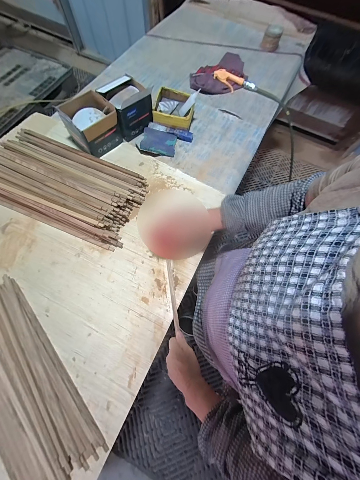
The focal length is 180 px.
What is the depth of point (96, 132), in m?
0.567
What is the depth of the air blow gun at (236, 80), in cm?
79.7
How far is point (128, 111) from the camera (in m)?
0.584
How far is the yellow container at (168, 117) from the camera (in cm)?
69.5
